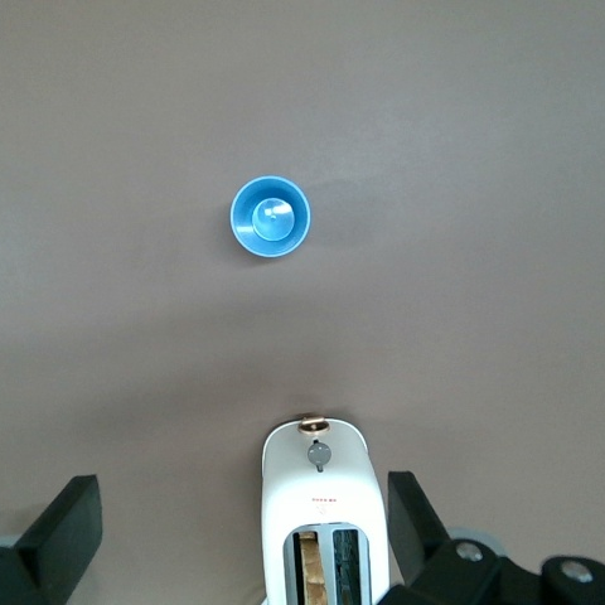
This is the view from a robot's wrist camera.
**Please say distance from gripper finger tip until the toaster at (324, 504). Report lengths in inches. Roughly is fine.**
Around 15 inches to the toaster at (324, 504).

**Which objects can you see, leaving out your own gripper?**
blue cup, white toaster, slice of bread

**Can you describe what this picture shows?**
A blue cup or small bowl and a white toaster with bread in one slot sit on a plain grey-brown surface, with my dark gripper fingers at the bottom edge.

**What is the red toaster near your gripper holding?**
The toaster is white, not red, and it has a slice of bread in one slot.

